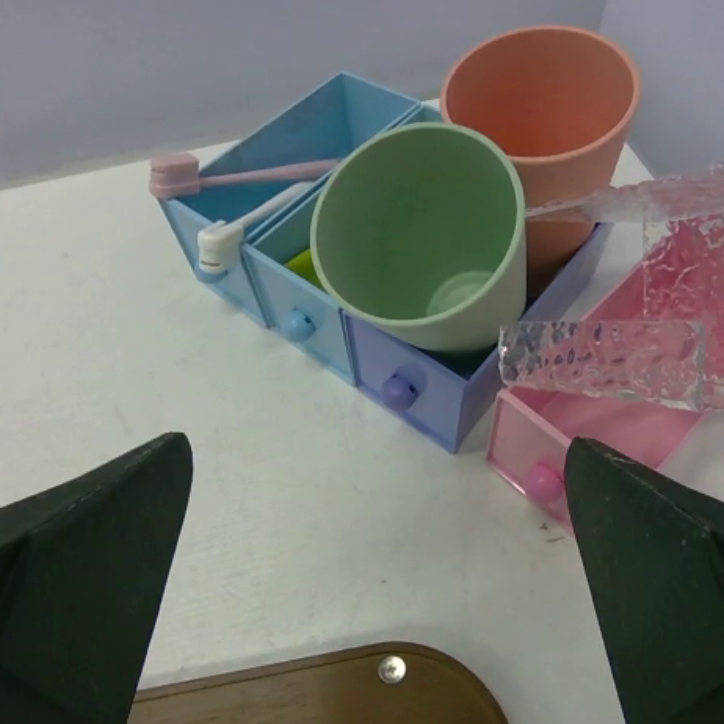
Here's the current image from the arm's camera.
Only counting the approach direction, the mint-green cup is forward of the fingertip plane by seventeen centimetres.
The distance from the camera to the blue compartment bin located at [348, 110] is forty-five centimetres.
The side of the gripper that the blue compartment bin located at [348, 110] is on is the left.
